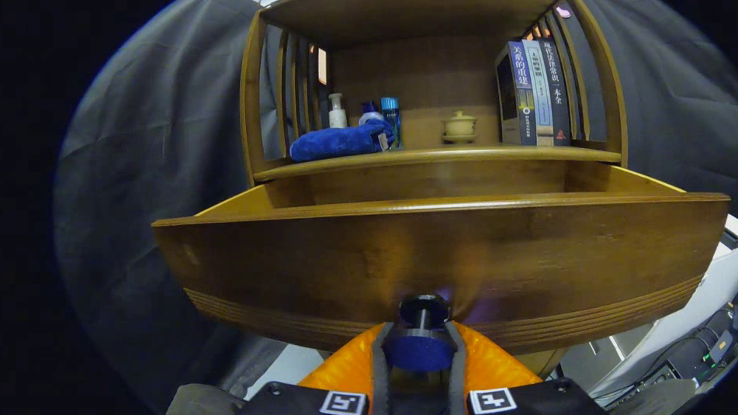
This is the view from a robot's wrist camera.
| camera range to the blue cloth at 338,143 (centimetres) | 44 |
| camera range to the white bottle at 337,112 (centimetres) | 62 |
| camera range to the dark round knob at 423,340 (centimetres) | 10 |
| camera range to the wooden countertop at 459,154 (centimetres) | 28 |
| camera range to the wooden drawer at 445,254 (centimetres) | 13 |
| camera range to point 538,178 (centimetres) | 36 |
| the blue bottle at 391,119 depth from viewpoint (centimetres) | 58 |
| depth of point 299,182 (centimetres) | 46 |
